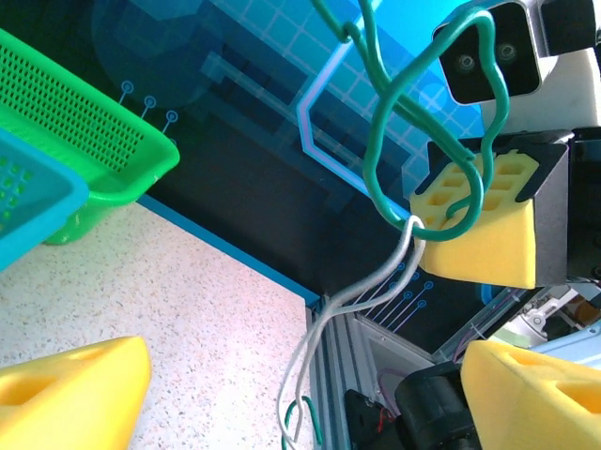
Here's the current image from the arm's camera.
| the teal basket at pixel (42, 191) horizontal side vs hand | Left. |
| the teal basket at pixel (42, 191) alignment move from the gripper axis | Left: 229 mm; down: 44 mm. |
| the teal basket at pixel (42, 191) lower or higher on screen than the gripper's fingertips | Higher. |
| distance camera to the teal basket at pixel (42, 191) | 313 mm. |
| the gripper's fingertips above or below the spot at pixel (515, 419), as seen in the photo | Above. |
